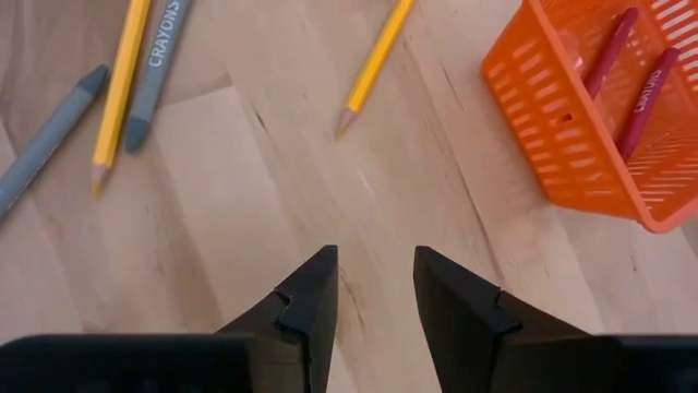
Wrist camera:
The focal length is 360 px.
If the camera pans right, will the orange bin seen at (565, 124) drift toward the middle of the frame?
Yes.
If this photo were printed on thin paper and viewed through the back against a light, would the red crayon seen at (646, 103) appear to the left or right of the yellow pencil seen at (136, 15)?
Left.
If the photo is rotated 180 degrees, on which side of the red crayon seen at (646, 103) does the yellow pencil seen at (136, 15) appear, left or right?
Right.
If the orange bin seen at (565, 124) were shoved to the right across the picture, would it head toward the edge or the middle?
The edge.
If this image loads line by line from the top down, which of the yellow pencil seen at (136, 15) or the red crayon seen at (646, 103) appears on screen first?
The yellow pencil.
